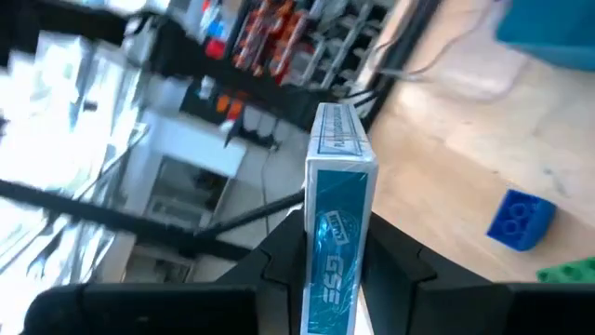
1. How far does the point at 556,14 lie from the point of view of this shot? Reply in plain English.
284 mm.
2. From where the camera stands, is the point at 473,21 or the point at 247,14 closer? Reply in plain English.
The point at 473,21 is closest.
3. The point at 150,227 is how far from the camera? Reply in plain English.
605 mm.
